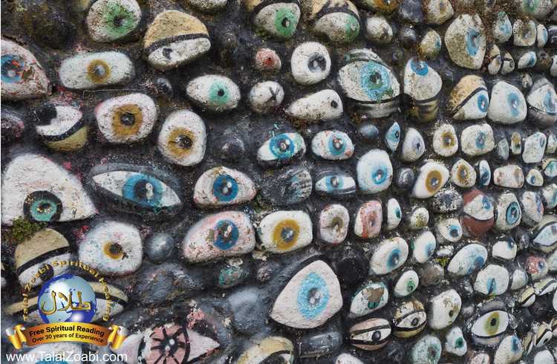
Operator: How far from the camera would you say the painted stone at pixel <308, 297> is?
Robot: 137.1 cm or so.
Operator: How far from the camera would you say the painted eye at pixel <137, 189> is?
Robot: 122.1 cm or so.
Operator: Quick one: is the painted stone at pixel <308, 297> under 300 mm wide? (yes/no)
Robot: Yes.
